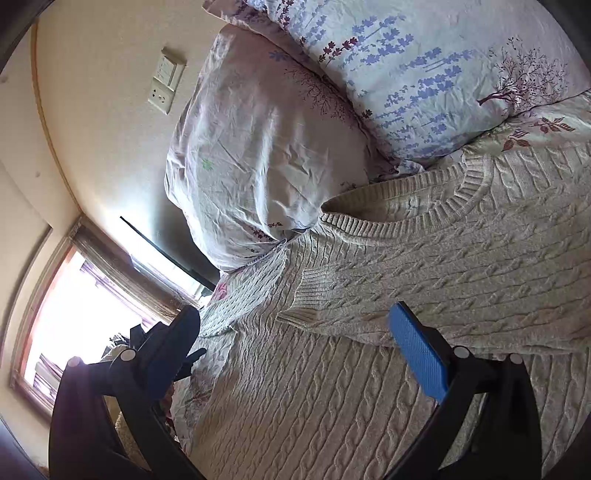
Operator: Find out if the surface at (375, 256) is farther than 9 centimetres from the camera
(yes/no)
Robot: yes
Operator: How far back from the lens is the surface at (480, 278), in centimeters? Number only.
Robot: 11.3
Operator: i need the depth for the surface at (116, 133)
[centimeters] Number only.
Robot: 57.0
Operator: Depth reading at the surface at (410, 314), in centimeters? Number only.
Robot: 9.2
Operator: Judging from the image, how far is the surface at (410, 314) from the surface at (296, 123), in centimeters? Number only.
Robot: 23.5
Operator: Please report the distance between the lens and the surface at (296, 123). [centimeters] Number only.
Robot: 24.5
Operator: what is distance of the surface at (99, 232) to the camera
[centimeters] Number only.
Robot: 240.7
